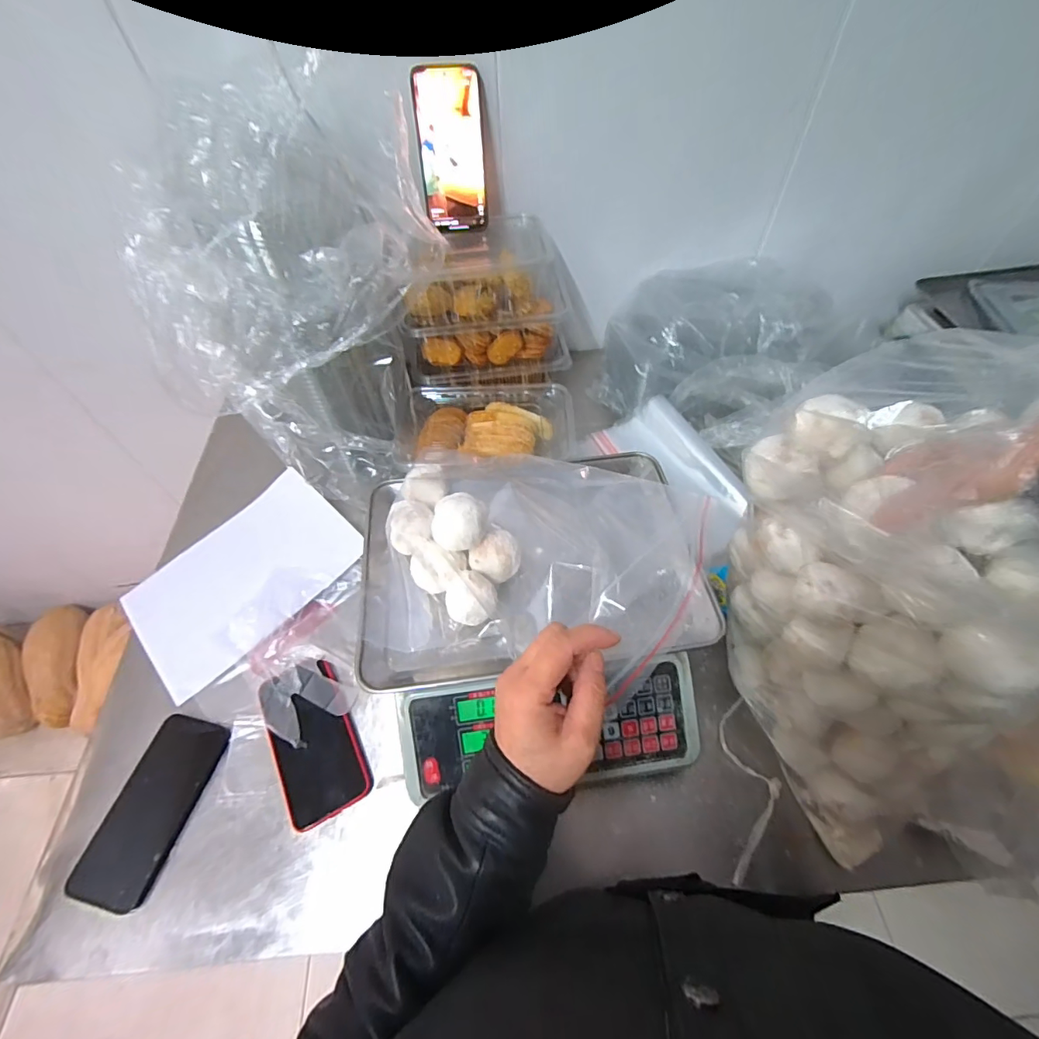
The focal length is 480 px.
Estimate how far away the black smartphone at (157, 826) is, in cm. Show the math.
Edges: (204, 720), (94, 907)
True size parallel to the image plane ≈ 21.5 cm
Size in pixels = sqrt((204 - 94)^2 + (907 - 720)^2) = 217 px
Distance = focal length * true size / size in pixels = 480 * 21.5 / 217 = 47.6 cm
